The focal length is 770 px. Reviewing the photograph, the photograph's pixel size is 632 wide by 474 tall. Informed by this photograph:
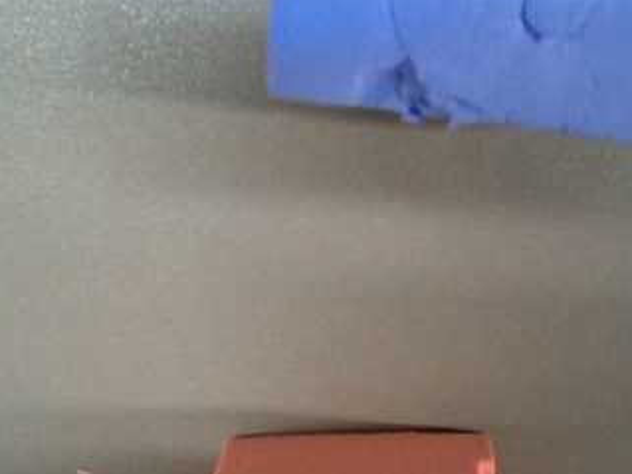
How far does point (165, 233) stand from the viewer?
0.166 meters

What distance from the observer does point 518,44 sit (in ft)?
0.319

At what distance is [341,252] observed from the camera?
165 mm

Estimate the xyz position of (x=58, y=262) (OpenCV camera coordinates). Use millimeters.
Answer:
(-54, 6, 169)

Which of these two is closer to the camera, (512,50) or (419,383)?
(512,50)

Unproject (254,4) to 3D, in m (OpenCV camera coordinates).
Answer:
(-0.011, -0.044, 0.155)

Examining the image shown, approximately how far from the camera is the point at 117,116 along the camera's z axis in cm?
16.1

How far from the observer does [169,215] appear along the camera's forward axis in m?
0.165

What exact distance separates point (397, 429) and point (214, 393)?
0.139 feet

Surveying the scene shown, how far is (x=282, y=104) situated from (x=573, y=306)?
7.5cm

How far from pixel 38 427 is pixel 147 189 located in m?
0.062

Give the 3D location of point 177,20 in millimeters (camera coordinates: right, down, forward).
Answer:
(-26, -41, 156)

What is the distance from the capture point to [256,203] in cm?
16.3

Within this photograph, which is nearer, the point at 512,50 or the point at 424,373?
the point at 512,50

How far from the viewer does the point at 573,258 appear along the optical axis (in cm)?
16.2

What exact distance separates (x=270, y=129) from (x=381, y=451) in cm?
7.0

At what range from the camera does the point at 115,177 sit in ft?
0.538

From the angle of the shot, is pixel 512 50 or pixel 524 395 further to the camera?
pixel 524 395

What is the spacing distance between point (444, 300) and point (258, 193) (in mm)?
45

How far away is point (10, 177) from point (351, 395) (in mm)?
84

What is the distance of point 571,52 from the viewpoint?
0.097 metres
